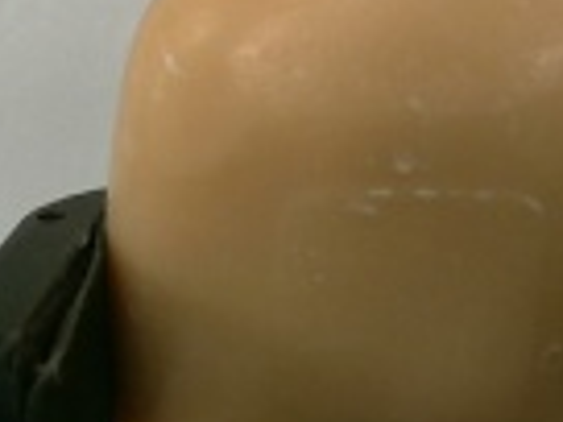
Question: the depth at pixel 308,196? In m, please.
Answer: 0.076

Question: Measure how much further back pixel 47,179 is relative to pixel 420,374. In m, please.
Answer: 0.090

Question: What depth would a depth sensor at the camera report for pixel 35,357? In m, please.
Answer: 0.074

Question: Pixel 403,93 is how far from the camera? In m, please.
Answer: 0.073

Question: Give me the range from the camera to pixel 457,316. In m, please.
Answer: 0.077

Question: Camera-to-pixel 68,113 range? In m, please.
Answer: 0.165

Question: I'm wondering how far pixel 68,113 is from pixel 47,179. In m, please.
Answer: 0.014

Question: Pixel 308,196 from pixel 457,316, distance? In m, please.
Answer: 0.017

